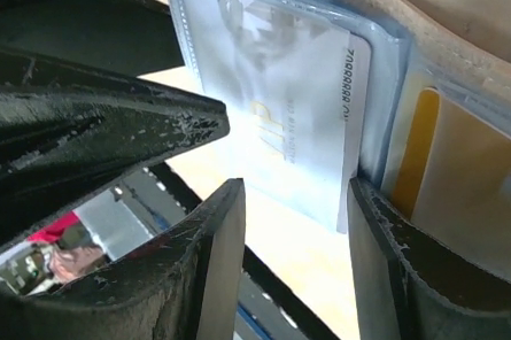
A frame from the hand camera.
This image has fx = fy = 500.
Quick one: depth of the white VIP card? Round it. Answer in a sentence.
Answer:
The distance from the camera to the white VIP card comes out to 13 cm.
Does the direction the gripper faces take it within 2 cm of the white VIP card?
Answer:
no
